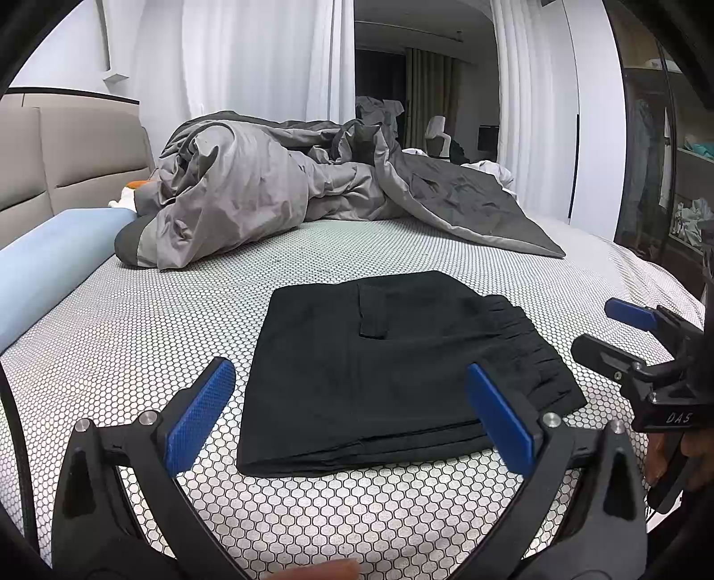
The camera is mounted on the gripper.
(1) Give the depth of the spot at (365,484) relative to the camera. In m, please. Reply in plain English.
Solution: That's 0.172 m.
(2) How far would I have to move to get from the spot at (212,196) to the spot at (306,233) in a straight line (m)? Reply in plain English.
Solution: Close to 0.332 m.
(3) Depth to the spot at (462,428), please. In m, please. Reply in plain English.
Solution: That's 0.194 m.
(4) Identify the one closer to the camera: the spot at (306,233) or the spot at (365,497). Reply in plain English.
Solution: Looks like the spot at (365,497).
(5) Camera distance of the spot at (165,242) (m)? Reply in plain English.
Solution: 0.538 m from the camera.
(6) What's the depth of the spot at (193,330) in this frame (m)? Reply in plain English.
Solution: Roughly 0.348 m.
